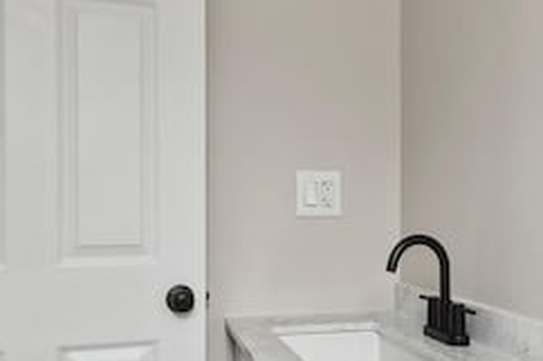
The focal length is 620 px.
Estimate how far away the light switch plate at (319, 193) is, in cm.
169.5
